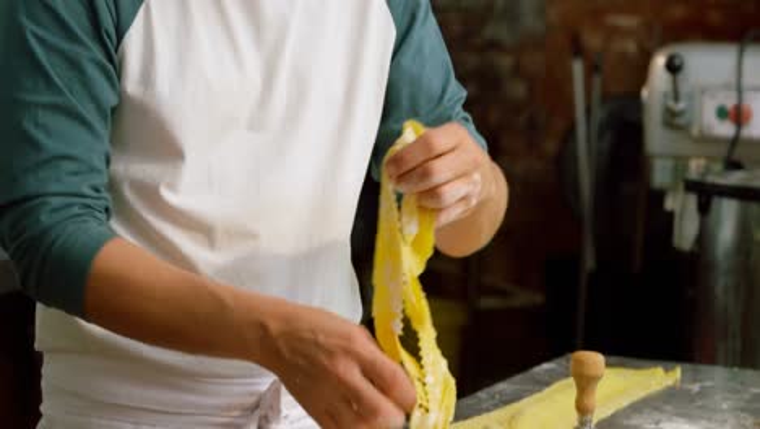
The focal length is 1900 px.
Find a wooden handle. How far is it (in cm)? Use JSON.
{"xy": [587, 379], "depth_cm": 210.7}
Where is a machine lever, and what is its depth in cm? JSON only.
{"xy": [676, 88], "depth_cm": 368.2}
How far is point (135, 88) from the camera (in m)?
1.83
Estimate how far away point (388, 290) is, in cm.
179.8
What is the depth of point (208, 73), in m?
1.86
